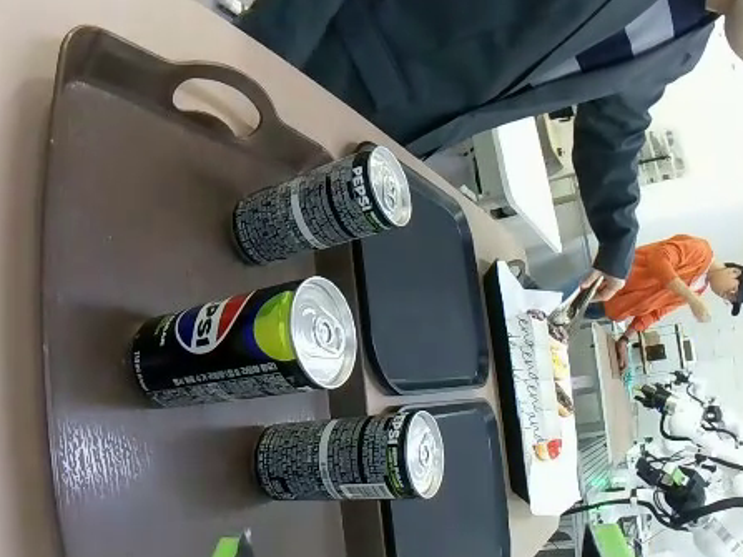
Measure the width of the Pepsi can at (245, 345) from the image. About 4.8 cm.
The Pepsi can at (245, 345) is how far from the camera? About 26.1 cm.
